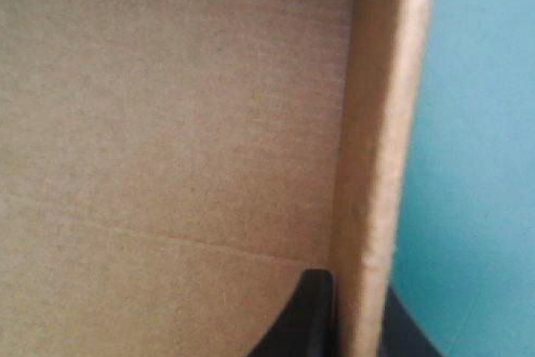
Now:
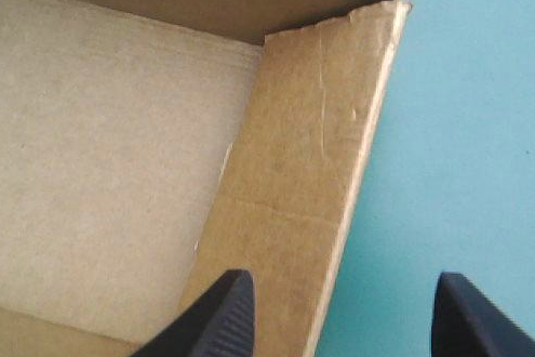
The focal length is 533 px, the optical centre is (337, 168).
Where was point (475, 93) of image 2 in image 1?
out of view
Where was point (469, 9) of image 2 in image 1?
out of view
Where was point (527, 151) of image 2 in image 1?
out of view
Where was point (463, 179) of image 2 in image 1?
out of view
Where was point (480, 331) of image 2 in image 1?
on the gripper
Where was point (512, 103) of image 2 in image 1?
out of view
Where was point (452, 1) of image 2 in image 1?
out of view
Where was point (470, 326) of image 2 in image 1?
on the gripper
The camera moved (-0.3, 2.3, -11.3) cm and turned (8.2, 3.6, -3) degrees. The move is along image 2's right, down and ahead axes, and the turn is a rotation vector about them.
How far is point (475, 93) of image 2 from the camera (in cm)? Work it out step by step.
Match in image 1: out of view, so can't triangulate
Estimated depth ≈ 29.3 cm
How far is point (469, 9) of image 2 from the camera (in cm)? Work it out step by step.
Match in image 1: out of view, so can't triangulate
Estimated depth ≈ 29.8 cm
